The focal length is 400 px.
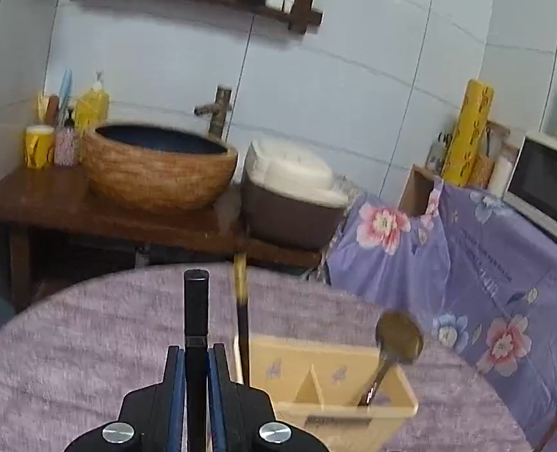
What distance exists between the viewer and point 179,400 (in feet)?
0.287

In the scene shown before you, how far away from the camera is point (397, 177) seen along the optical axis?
142.4cm

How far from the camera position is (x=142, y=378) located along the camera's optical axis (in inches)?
15.91

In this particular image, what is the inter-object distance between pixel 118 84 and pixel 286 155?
0.592 meters

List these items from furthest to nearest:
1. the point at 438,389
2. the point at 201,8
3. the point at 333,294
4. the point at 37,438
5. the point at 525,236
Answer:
the point at 201,8, the point at 525,236, the point at 333,294, the point at 438,389, the point at 37,438

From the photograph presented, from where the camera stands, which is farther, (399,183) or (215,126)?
(399,183)

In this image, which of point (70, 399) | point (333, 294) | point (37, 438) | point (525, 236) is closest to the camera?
point (37, 438)

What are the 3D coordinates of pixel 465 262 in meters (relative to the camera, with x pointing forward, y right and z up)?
(1.071, 0.556, -0.095)

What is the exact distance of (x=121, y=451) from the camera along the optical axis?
62mm

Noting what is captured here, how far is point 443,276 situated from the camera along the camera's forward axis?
1.047m

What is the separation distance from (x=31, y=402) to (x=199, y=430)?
12.49 inches

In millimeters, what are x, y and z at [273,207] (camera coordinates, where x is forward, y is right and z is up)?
(824, -9, 39)

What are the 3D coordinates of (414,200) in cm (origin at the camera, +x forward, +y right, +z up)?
(140.7, 50.7, 9.7)

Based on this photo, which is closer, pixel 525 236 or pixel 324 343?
pixel 324 343

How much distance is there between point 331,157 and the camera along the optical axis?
1.329 meters

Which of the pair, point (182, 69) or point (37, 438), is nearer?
point (37, 438)

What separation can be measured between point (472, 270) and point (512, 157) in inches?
15.16

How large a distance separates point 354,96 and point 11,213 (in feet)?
3.514

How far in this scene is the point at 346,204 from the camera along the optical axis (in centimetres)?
87.3

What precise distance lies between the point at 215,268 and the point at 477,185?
0.965 metres

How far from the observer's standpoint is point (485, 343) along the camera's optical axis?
88.4 centimetres

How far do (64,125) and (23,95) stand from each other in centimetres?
15.0

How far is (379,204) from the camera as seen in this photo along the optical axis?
0.986m
